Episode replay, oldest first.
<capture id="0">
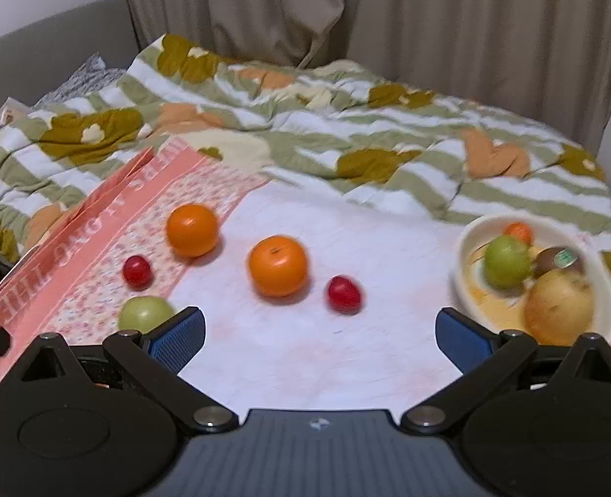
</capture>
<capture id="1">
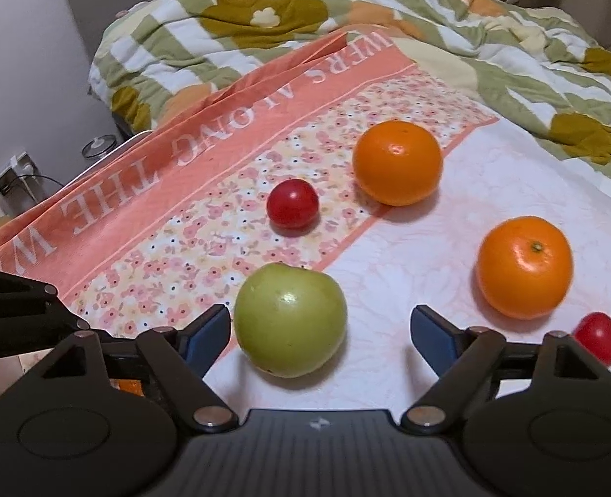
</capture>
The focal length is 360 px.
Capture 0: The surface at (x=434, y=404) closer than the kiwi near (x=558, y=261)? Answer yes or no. yes
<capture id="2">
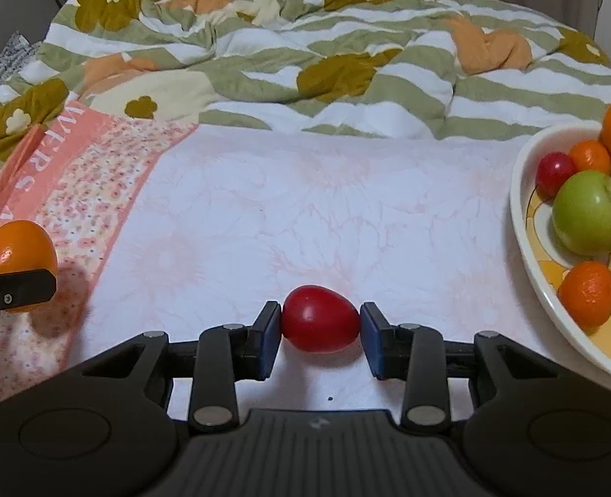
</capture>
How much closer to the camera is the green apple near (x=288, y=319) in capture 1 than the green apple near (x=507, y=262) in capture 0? 15.4 cm
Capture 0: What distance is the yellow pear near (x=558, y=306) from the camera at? 25.6 cm
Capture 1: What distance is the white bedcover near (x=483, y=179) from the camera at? 24.4 cm
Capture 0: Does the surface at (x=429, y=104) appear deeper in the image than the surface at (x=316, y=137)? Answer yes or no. yes
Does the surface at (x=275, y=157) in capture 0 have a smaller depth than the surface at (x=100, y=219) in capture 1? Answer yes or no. no
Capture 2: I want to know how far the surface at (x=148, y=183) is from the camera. 26.1 cm
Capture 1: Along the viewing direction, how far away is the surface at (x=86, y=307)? 21.6 cm
